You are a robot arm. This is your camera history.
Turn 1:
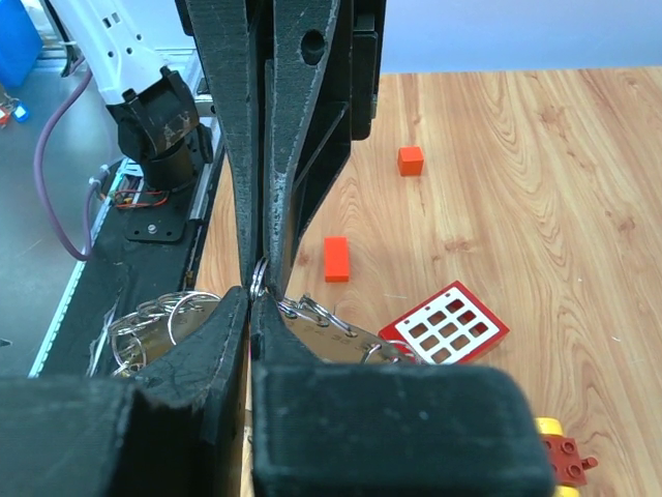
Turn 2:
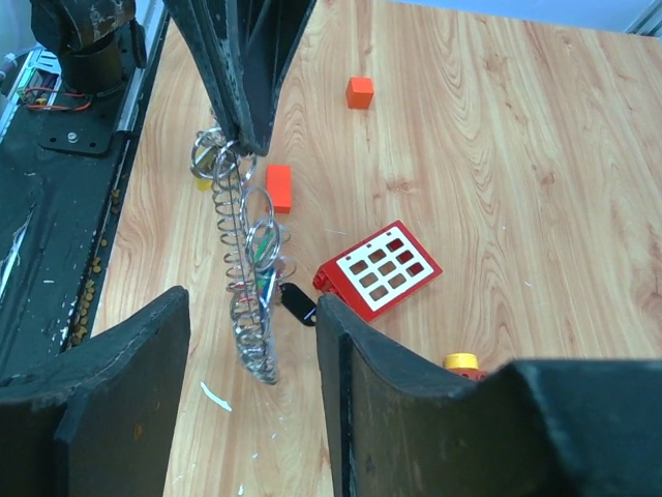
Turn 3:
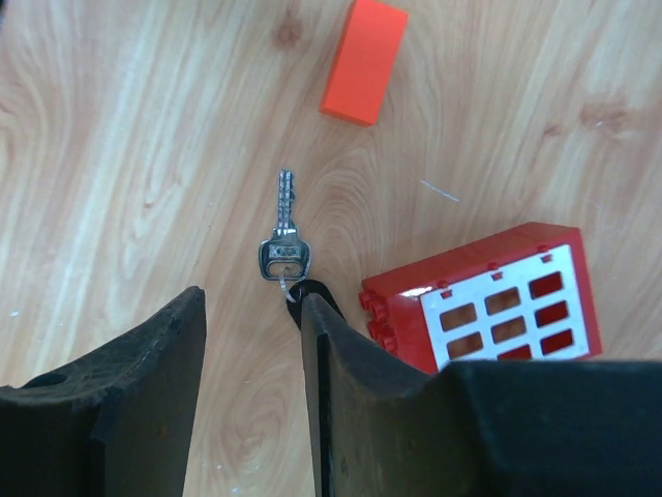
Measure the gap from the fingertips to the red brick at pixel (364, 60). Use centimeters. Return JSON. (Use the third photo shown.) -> {"value_cm": 11.9}
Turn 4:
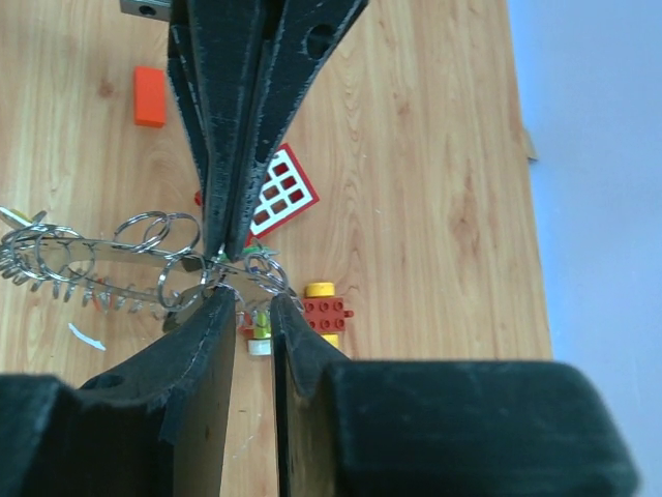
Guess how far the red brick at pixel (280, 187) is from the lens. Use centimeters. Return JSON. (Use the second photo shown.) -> {"value_cm": 44.9}
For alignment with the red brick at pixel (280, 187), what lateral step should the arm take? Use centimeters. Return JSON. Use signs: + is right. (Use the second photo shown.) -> {"right_cm": 1.5}
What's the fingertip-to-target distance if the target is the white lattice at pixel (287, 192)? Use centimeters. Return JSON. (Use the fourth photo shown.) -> {"value_cm": 27.0}
